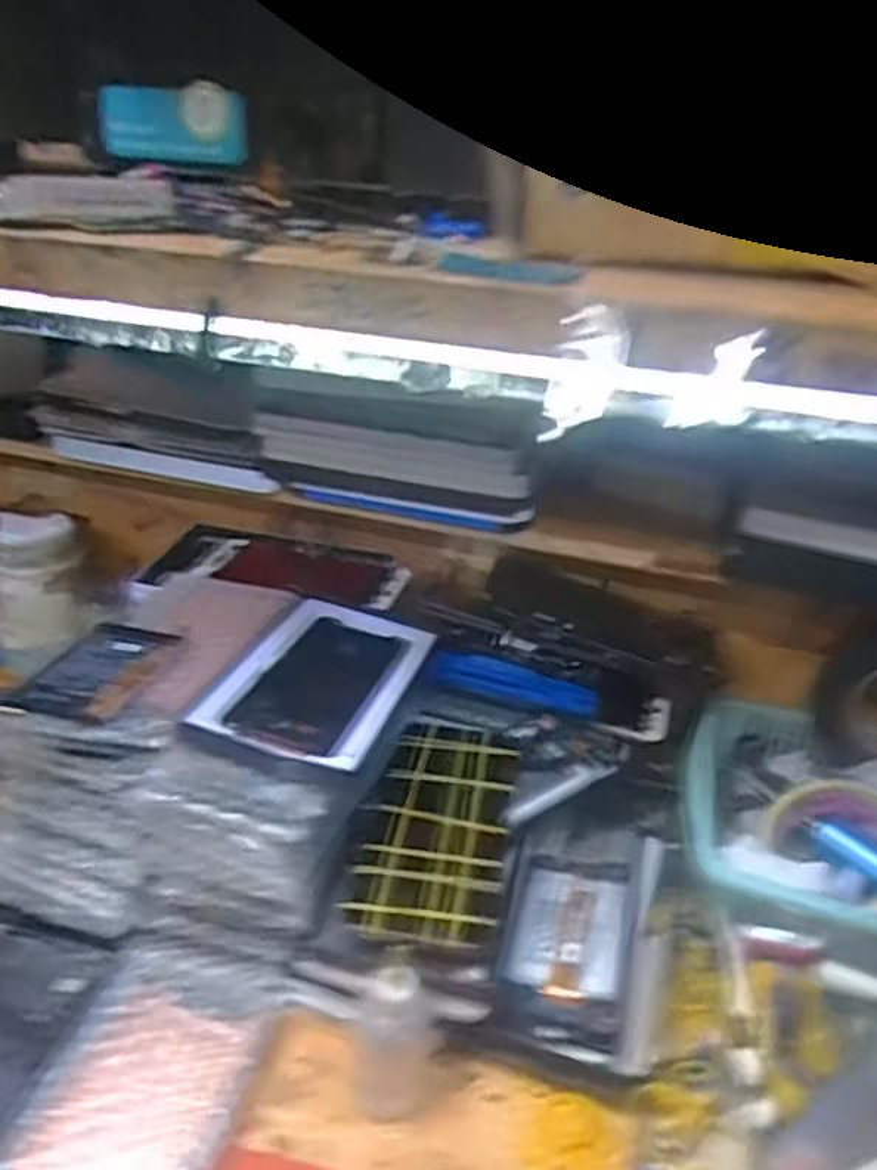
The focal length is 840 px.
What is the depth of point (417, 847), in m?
0.475
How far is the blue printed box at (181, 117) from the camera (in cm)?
33.0
